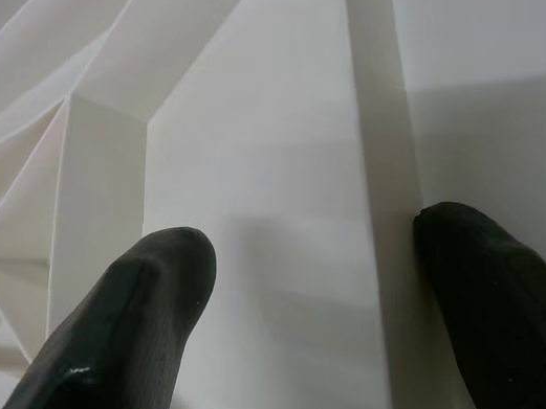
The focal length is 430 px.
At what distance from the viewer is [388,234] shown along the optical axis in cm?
9.7

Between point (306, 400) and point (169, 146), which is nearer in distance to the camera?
point (306, 400)

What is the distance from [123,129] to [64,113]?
0.92 inches

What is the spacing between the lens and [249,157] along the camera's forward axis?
0.449 feet

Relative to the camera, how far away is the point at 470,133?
3.96 inches

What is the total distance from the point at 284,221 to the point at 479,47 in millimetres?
66

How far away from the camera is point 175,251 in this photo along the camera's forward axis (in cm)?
8.2

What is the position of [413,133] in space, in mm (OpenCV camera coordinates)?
(35, -18, 107)

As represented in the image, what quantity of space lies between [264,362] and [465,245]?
0.206ft

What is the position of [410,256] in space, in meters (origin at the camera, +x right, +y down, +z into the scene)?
(0.030, 0.012, 0.093)

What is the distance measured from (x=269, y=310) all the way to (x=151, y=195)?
86 millimetres

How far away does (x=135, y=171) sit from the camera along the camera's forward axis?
0.593ft

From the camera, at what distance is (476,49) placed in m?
0.105

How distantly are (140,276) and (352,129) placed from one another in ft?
0.220

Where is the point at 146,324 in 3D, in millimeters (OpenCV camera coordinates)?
(-19, 18, 64)

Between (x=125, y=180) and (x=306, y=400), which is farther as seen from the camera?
(x=125, y=180)

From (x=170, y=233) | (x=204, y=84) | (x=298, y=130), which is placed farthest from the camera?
(x=204, y=84)

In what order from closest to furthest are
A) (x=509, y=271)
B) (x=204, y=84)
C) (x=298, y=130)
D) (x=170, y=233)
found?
1. (x=509, y=271)
2. (x=170, y=233)
3. (x=298, y=130)
4. (x=204, y=84)

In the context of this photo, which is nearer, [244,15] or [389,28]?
[389,28]

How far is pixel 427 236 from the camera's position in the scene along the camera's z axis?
8.8cm

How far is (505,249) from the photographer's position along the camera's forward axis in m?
0.071

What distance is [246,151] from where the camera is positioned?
13.9cm

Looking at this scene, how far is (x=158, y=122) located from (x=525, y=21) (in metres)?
0.137
